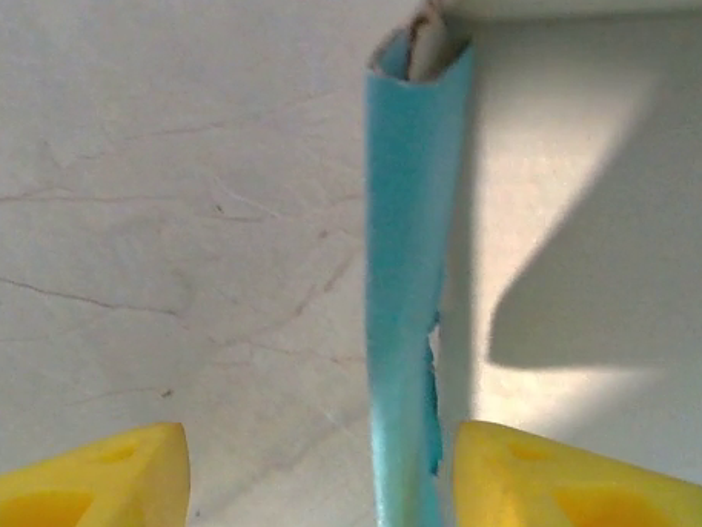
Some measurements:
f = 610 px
The 3D distance between the surface at (x=197, y=132) and the surface at (x=656, y=430) comes to 128 millimeters.
The image puts the surface at (x=274, y=63) at a depth of 140 millimeters.
The camera's distance to the surface at (x=197, y=132) comes out to 138 millimeters.
In camera coordinates, the surface at (x=573, y=217) has a depth of 145 millimeters.
